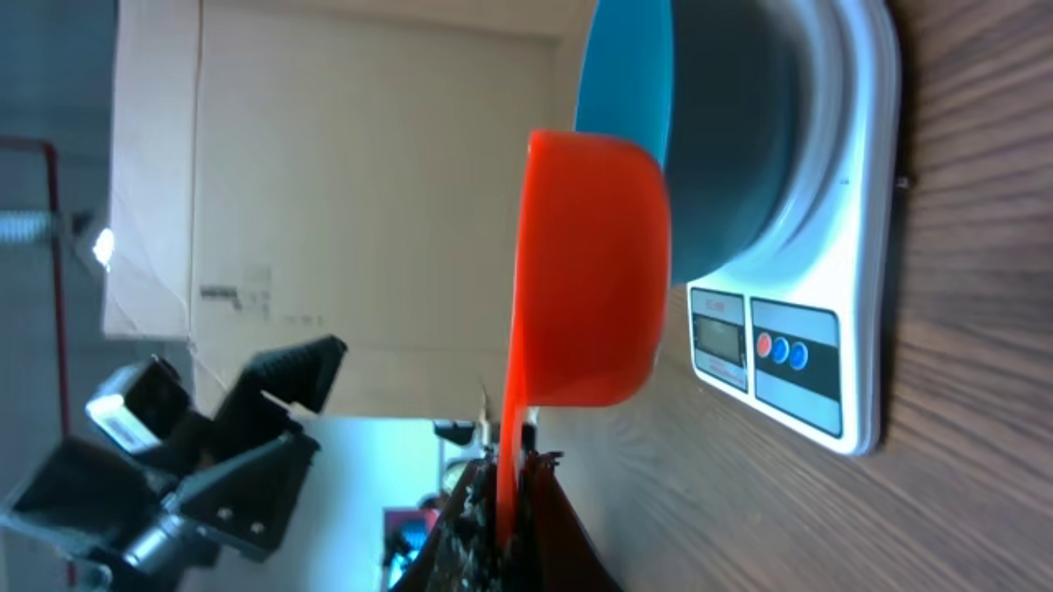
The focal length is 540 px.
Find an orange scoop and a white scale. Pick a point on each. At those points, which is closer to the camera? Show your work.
Orange scoop: pixel (594, 208), depth ≈ 9.9 cm
White scale: pixel (783, 309), depth ≈ 25.5 cm
Comparison: 9.9 < 25.5
Answer: orange scoop
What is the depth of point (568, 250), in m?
0.097
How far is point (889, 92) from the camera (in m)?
0.204
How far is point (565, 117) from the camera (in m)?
0.898
